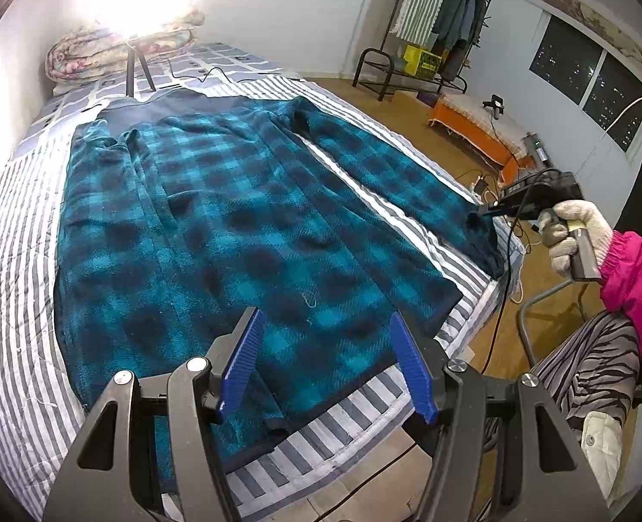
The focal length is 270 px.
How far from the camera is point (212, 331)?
0.642 feet

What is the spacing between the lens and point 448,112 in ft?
4.969

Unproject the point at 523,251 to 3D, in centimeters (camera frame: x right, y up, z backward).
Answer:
(38.4, 1.4, -39.7)

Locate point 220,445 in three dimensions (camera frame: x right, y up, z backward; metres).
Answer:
(-0.070, -0.129, -0.143)

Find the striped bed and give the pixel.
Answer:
(19, 241)

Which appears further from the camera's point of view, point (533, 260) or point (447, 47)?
point (447, 47)

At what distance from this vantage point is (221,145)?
1.189ft

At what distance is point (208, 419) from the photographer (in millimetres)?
65

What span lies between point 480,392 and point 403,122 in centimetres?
196.3

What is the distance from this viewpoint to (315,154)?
1.305 ft

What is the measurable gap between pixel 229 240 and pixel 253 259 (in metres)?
0.031

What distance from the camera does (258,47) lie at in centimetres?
135.6

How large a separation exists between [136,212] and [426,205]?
0.396 m

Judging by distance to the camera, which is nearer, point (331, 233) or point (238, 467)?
point (238, 467)

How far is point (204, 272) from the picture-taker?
0.222m

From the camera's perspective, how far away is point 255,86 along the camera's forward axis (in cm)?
58.8

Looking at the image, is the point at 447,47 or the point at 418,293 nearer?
the point at 418,293

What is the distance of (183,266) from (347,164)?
287mm
